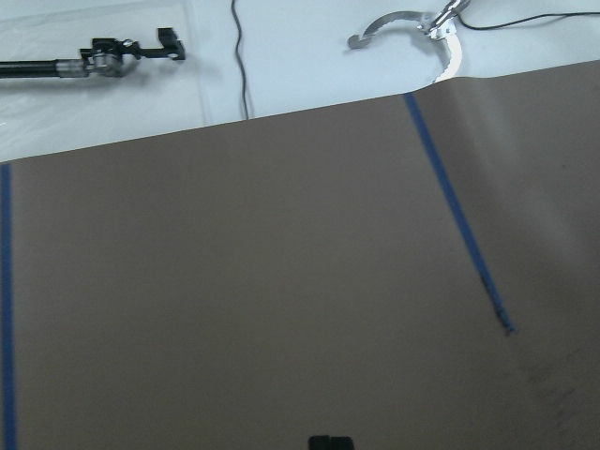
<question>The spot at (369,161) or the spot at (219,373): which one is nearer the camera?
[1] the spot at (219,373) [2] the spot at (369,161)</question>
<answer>[1]</answer>
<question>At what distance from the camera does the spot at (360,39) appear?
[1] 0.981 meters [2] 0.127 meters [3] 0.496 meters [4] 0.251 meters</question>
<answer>[3]</answer>
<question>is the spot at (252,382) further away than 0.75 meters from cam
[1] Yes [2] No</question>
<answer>[2]</answer>
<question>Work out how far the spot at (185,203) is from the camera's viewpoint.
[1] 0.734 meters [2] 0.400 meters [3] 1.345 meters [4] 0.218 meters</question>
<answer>[2]</answer>
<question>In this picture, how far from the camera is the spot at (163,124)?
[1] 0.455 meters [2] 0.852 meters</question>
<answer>[1]</answer>
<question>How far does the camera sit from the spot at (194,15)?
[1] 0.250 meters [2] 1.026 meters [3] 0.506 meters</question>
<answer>[3]</answer>
